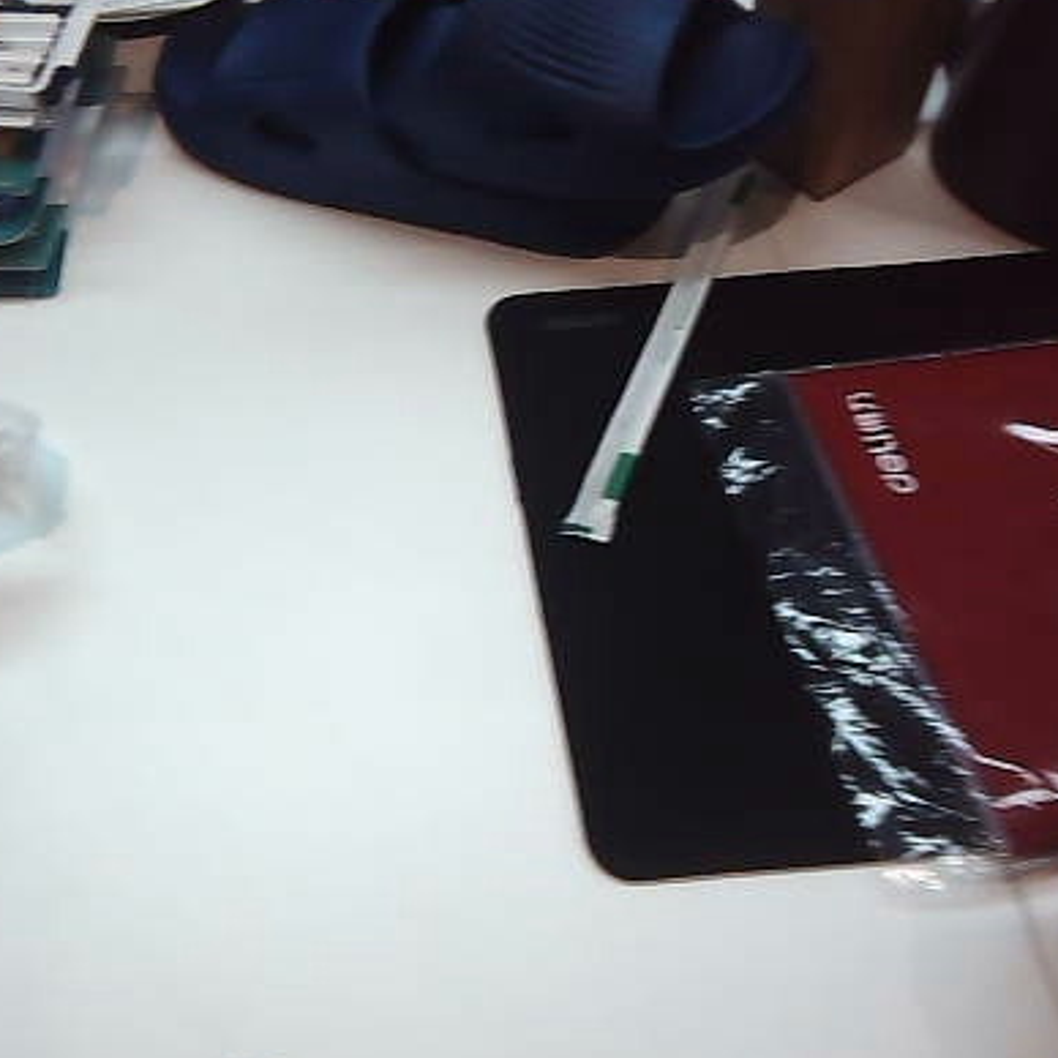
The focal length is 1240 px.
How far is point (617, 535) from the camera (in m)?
0.495
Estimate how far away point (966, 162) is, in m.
0.599
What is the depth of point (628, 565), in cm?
48.6
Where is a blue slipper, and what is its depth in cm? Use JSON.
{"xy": [535, 102], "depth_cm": 53.9}
